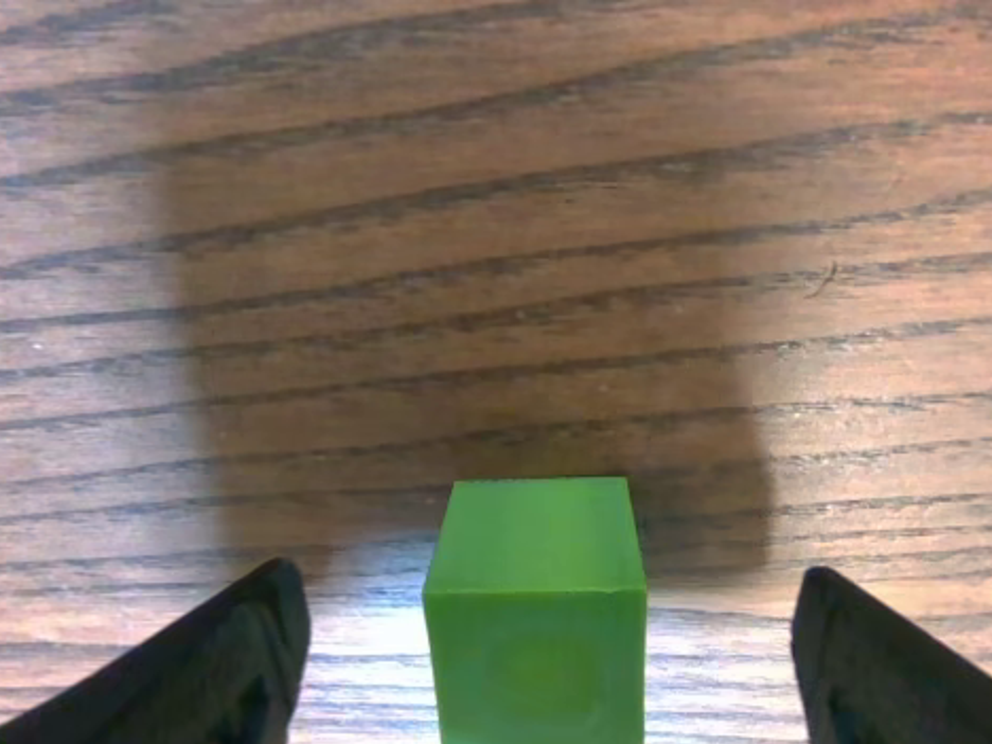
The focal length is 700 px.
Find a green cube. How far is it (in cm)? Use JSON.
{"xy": [533, 615], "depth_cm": 8.0}
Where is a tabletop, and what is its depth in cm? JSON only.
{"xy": [505, 191], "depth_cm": 9.2}
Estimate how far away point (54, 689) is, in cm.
12.1
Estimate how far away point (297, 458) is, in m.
0.106
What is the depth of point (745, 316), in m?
0.098
